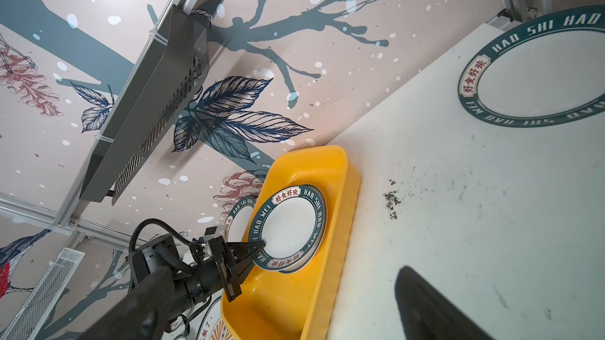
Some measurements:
**Question:** With the green-rimmed plate at (294, 226) as the destination, does the yellow plastic bin at (326, 285) travel closer to the camera or farther from the camera?
**Answer:** farther

**Question:** On the screen, to get to the green-rimmed plate at (294, 226), which vertical direction does the yellow plastic bin at (326, 285) need to take?
**Answer:** up

**Question:** Which way — right or left — should the gripper move to line up with the green-rimmed plate at (294, 226)?
**Answer:** right

